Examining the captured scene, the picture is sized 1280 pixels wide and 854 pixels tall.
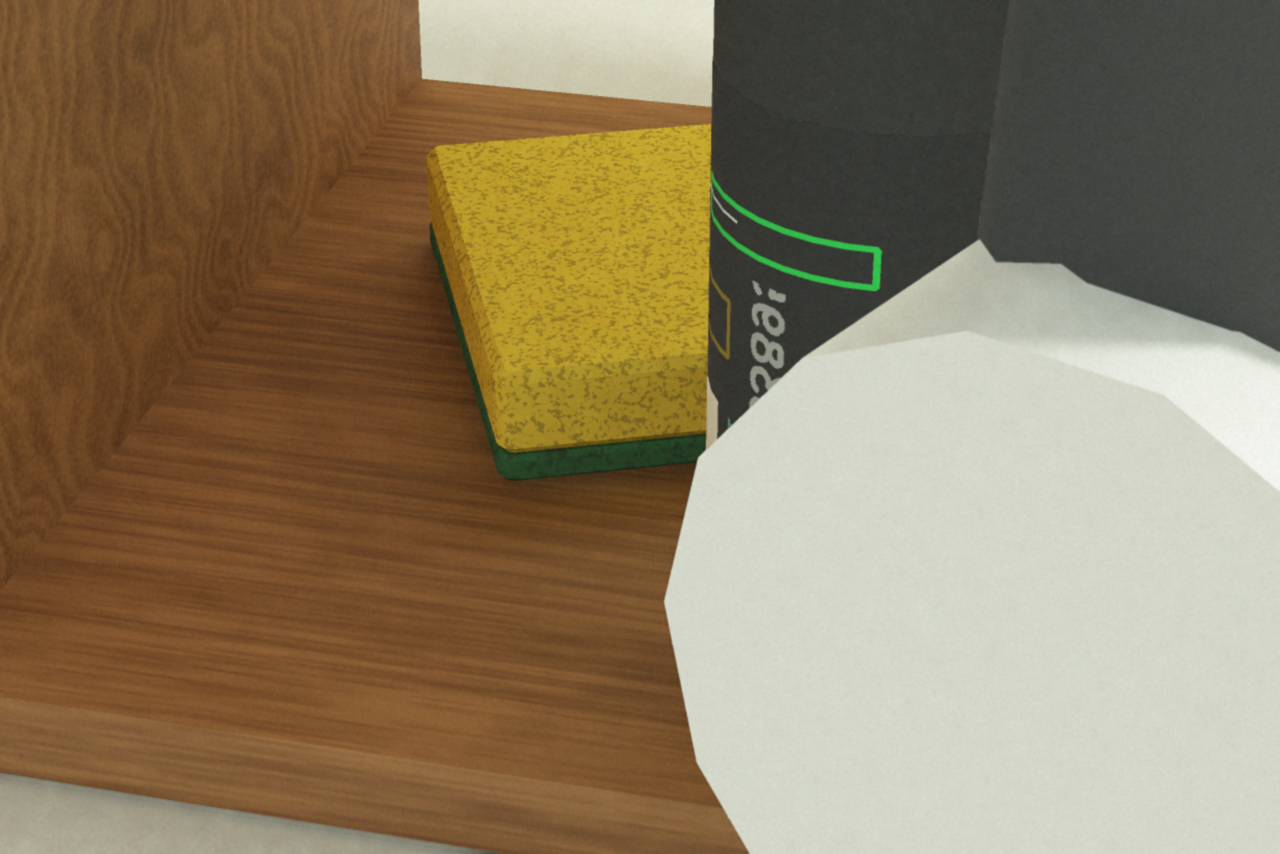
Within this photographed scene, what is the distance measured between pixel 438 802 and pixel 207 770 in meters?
0.042

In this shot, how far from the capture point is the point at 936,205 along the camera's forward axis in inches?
15.07

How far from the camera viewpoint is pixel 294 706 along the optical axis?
0.449m

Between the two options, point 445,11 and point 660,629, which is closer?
point 660,629

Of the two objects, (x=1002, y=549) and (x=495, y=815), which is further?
(x=495, y=815)

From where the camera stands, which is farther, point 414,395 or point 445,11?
point 445,11

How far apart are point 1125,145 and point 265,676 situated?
0.254m

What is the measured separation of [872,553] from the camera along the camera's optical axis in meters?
0.259

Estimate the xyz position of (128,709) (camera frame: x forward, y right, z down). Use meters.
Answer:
(0.448, -0.089, 0.049)

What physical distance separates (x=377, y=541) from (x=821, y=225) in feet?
0.466

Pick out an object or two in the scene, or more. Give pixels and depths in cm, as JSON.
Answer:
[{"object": "sponge", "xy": [580, 294], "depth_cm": 53.0}]

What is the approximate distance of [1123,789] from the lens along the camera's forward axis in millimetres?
251

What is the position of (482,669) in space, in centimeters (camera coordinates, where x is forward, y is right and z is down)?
(45.8, -2.8, 4.3)

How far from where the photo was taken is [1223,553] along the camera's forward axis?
23.2cm

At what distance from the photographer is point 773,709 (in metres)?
0.278

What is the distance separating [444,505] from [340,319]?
0.083m

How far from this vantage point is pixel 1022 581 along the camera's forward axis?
9.78 inches

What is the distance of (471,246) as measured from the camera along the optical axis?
55.0cm
